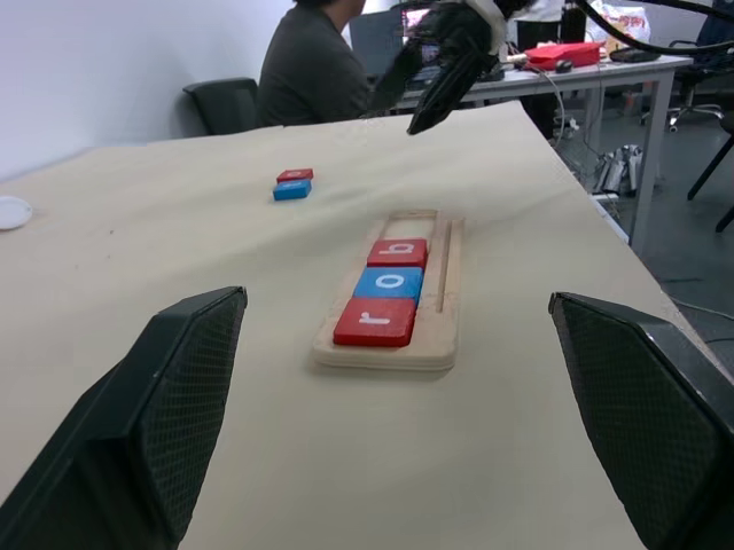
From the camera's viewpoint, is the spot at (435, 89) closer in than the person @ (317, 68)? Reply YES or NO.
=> YES.
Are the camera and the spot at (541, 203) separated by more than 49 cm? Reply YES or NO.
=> NO.
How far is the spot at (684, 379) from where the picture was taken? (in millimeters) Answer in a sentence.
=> Along the camera's viewing axis, the spot at (684, 379) is 63 mm out.
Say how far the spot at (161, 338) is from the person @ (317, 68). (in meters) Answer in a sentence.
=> Measured in 3D, the distance from the spot at (161, 338) to the person @ (317, 68) is 0.924 m.
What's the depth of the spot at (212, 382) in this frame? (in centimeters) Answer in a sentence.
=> In this image, the depth of the spot at (212, 382) is roughly 8.1 cm.
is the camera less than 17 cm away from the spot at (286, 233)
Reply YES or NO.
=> NO.
